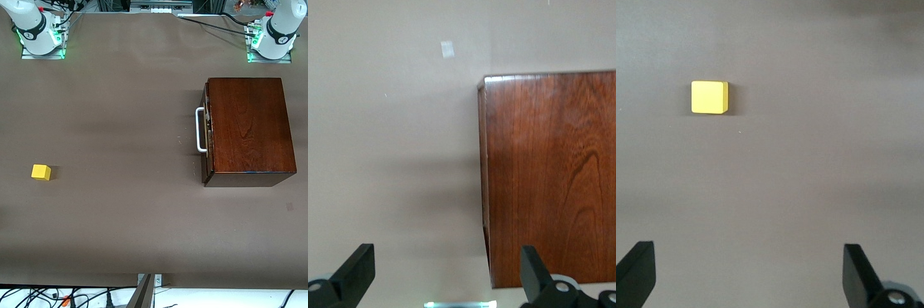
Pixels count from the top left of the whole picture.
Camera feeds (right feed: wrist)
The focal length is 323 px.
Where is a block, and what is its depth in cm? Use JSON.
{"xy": [709, 96], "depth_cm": 49.9}
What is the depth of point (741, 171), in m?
0.57
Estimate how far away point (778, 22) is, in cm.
52.5
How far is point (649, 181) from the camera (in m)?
0.58
